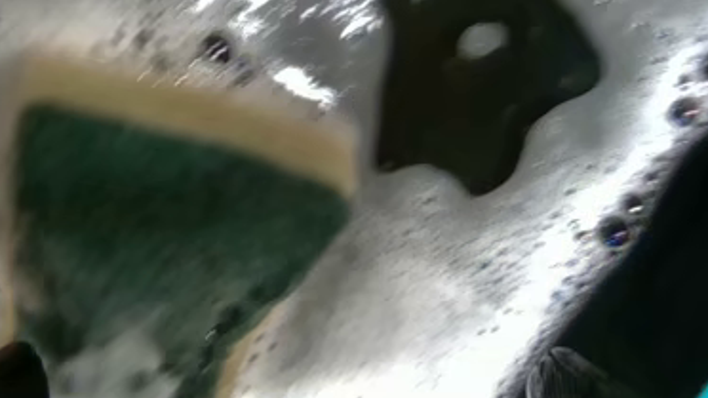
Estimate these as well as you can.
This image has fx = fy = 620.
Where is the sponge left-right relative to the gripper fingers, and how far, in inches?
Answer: left: 0.6 in
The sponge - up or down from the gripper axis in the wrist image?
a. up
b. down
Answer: a.
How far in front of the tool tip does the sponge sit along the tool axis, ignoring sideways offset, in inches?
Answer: 0.4 in
